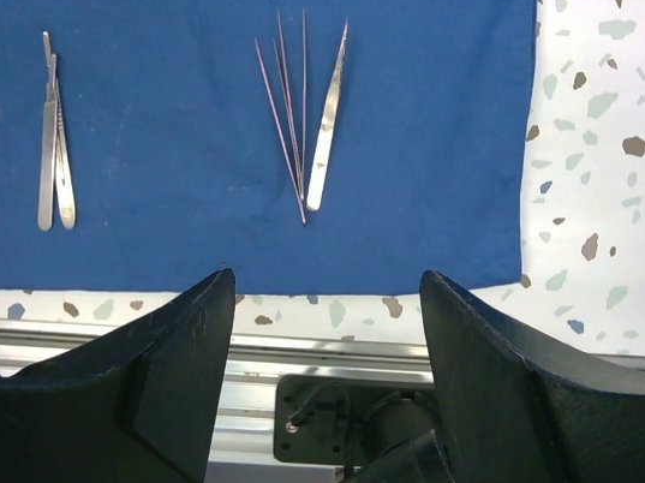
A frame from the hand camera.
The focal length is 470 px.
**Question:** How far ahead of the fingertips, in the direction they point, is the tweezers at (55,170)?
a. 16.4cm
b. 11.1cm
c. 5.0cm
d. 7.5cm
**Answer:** a. 16.4cm

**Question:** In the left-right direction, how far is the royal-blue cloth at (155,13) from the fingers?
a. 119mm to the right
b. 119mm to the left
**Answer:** b. 119mm to the left

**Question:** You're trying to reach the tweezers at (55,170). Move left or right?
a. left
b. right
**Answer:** a. left

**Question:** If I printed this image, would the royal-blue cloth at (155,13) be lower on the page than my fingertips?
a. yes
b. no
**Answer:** b. no

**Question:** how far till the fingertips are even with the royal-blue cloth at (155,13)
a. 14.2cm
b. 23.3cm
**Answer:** b. 23.3cm

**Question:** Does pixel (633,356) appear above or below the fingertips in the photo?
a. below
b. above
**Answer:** a. below

